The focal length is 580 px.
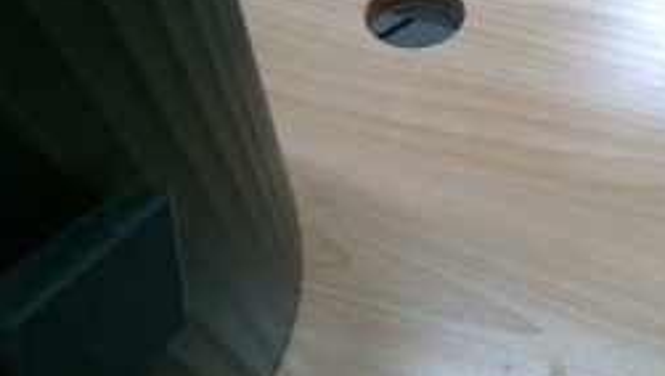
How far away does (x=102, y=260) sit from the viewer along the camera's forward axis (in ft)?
0.230

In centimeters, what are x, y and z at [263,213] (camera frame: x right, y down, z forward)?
(-1.9, 0.7, 16.8)

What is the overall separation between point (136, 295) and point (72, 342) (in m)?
0.012

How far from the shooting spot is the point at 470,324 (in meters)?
0.195

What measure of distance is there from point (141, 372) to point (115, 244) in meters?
0.019

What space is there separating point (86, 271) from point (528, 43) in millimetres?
238

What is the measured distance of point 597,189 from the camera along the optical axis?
214 millimetres

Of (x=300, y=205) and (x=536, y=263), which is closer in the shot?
(x=536, y=263)

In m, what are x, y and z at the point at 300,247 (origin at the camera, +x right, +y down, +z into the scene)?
(-0.011, 0.022, 0.218)

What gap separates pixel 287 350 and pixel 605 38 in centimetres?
19.7

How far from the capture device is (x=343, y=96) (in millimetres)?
259

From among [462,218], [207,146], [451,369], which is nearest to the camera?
[207,146]

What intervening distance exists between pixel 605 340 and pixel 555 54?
13.3cm

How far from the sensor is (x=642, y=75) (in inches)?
9.41

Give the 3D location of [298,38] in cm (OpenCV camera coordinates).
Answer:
(-1.6, -7.3, 28.2)

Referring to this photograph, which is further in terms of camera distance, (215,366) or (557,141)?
(557,141)

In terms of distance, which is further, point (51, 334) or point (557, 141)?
point (557, 141)

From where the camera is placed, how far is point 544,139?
23.0 centimetres

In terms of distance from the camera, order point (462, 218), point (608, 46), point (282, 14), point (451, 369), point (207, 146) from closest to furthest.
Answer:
1. point (207, 146)
2. point (451, 369)
3. point (462, 218)
4. point (608, 46)
5. point (282, 14)

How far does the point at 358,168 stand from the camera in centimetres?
23.7

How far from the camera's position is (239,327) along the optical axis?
0.554 ft

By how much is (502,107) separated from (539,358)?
10.8cm

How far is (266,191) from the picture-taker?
0.167 metres
